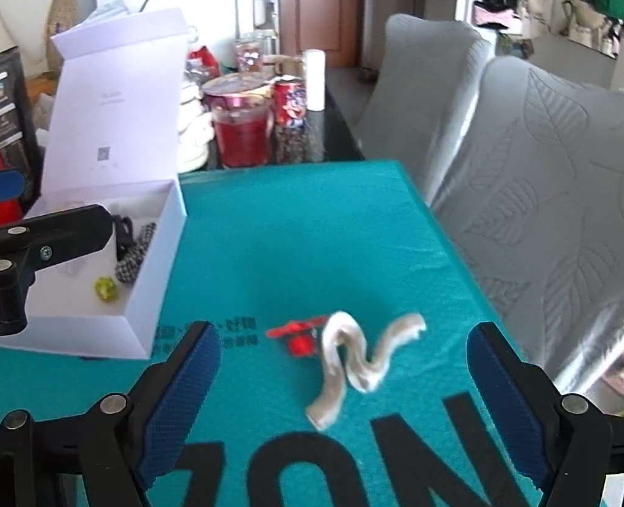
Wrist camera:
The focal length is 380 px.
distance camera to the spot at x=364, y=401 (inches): 11
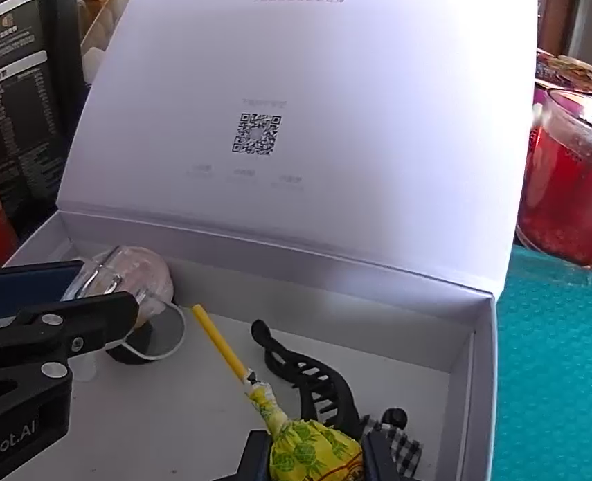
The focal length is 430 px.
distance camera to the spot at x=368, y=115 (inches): 7
